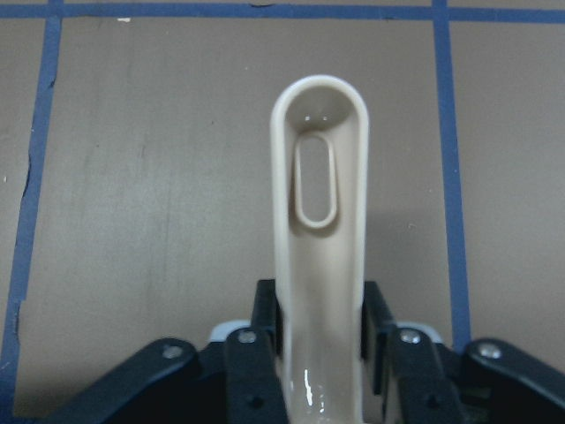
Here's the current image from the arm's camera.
How far are the surface at column 412, row 357 and the surface at column 529, row 268 from each other? [meters] -> I get 0.164 m.
If I drew a straight line from the surface at column 549, row 144 to the surface at column 128, row 185, how long would it be? [meters] -> Around 0.249 m.
Is it the case that the surface at column 323, row 232 is closer to the camera than the surface at column 412, row 357? -> no
